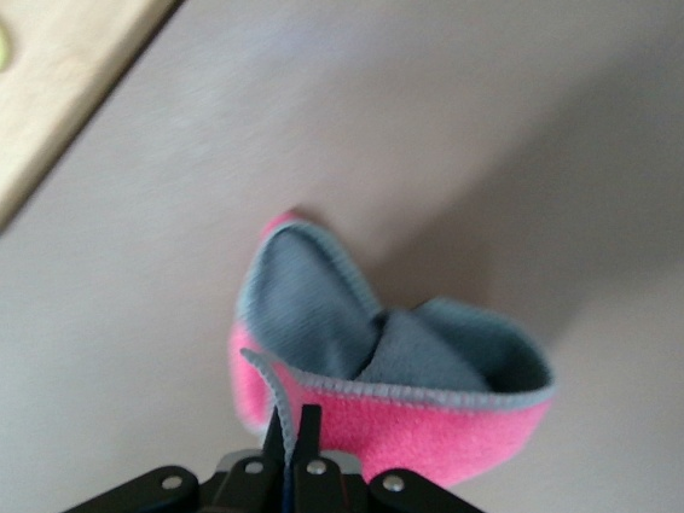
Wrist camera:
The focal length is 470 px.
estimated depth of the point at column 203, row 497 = 11.0 cm
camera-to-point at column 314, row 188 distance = 19.6 cm
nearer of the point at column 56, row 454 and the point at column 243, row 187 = The point at column 243, row 187
